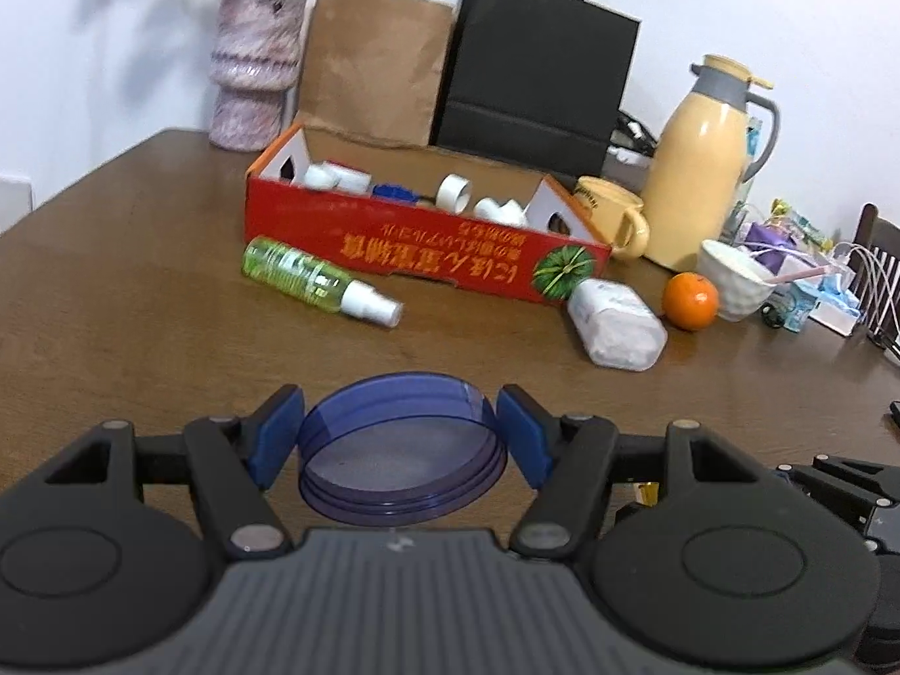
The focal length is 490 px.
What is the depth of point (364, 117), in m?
0.695
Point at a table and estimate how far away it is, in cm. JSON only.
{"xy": [78, 308], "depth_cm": 29.7}
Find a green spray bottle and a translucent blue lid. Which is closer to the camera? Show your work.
Green spray bottle: pixel (321, 280), depth ~ 35.6 cm
Translucent blue lid: pixel (399, 445), depth ~ 13.7 cm
Compare the depths: 13.7 < 35.6
Closer to the camera: translucent blue lid
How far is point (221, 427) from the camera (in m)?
0.098
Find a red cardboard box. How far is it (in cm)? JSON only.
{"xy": [406, 243], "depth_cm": 41.8}
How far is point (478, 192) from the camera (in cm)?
63.3
